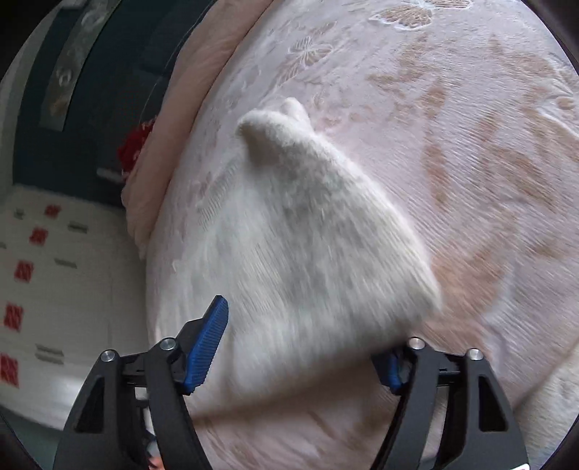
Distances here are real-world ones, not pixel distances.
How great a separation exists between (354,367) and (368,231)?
80 mm

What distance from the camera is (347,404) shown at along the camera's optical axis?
108 millimetres

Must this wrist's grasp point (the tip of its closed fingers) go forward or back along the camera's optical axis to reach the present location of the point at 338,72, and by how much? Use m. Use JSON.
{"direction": "forward", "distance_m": 0.026}

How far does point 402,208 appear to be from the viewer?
0.337 feet

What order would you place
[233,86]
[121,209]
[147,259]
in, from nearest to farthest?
[233,86] → [147,259] → [121,209]

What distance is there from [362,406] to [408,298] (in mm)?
77

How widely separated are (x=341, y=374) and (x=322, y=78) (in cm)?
24.2

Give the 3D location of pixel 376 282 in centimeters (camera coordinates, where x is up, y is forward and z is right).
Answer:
(-1.7, 8.9, 3.6)

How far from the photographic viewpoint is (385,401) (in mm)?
92

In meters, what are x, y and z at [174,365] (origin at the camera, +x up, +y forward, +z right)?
(-0.046, 0.065, -0.043)

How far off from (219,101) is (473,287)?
0.598 metres

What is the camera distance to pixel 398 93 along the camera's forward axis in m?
0.108

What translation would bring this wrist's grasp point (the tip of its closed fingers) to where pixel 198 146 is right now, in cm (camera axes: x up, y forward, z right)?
(27.0, 35.1, -22.7)

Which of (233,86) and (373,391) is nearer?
(373,391)

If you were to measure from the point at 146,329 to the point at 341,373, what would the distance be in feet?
5.260

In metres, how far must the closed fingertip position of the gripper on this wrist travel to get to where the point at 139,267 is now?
1.917

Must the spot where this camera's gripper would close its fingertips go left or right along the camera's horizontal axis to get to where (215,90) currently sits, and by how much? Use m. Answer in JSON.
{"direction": "left", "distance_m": 0.246}

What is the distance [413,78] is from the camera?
9.9 cm

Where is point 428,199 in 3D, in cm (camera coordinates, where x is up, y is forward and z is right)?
(2.0, 9.2, 6.6)

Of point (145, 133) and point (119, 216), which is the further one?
point (119, 216)

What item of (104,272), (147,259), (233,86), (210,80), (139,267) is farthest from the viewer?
(139,267)

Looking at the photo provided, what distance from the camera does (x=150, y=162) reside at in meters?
0.816

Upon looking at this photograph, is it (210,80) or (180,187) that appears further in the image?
(210,80)

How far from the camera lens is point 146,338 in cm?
117.9

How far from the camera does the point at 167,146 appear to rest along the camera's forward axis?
0.797 m

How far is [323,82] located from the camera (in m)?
0.169

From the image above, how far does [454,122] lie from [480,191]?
0.041 meters
